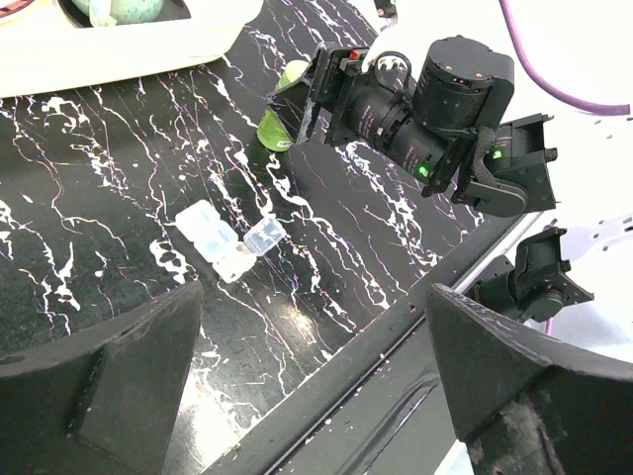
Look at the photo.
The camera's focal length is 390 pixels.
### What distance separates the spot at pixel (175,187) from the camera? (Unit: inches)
16.4

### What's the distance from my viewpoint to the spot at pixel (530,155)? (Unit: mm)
314

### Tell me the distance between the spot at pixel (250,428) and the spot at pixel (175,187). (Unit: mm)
257

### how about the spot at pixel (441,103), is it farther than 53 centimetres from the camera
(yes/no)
No.

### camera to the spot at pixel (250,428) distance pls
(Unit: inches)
13.8

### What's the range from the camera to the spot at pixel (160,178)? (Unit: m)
0.415

